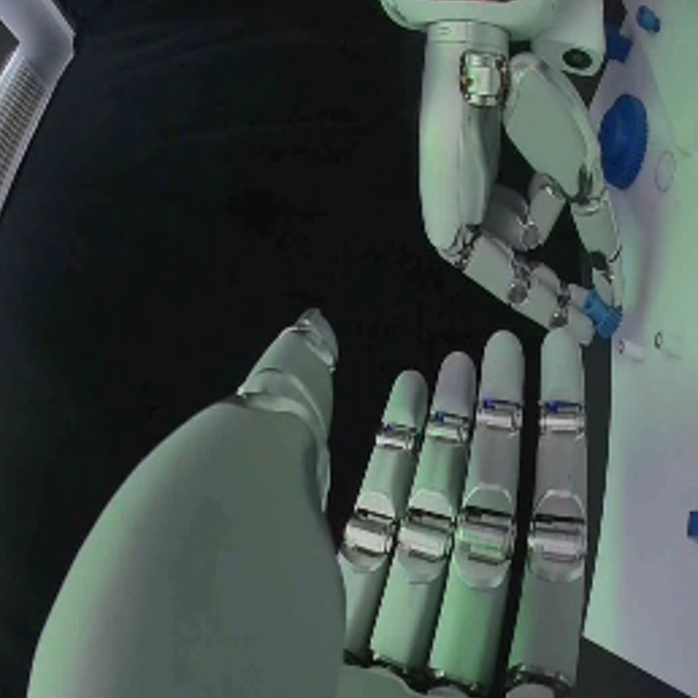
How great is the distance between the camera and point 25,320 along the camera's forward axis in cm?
79.7

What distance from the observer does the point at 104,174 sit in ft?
2.962

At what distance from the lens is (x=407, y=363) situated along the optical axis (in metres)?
0.656

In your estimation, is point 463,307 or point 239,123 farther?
point 239,123

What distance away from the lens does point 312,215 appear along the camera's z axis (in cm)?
76.5

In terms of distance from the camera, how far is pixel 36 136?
1.059m

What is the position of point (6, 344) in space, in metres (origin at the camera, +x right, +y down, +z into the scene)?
(-0.972, -0.066, 0.785)

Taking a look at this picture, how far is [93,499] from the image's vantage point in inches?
24.96

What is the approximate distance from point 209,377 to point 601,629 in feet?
2.206

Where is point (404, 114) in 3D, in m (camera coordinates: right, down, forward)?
(0.137, -0.441, 0.830)

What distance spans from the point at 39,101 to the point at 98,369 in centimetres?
114.3

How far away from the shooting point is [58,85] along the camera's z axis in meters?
1.145

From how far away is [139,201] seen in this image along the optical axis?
2.773 ft

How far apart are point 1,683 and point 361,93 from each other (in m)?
1.539

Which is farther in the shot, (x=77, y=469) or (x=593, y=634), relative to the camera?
(x=77, y=469)

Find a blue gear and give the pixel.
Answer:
(620,133)

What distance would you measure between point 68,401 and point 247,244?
51.2cm
